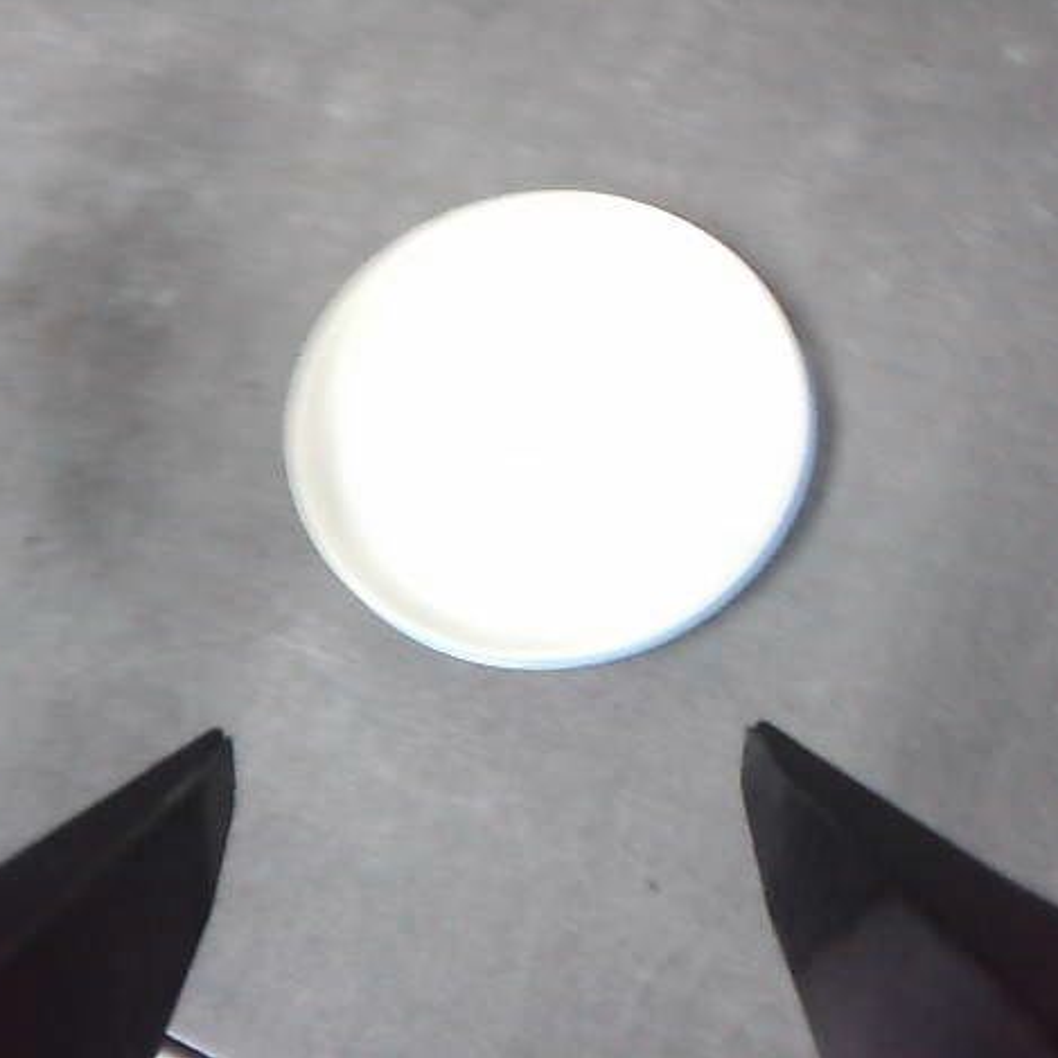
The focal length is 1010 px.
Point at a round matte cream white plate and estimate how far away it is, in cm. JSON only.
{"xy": [551, 416], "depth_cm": 43.1}
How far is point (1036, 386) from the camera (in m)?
0.39
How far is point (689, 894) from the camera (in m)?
0.35
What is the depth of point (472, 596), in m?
0.40
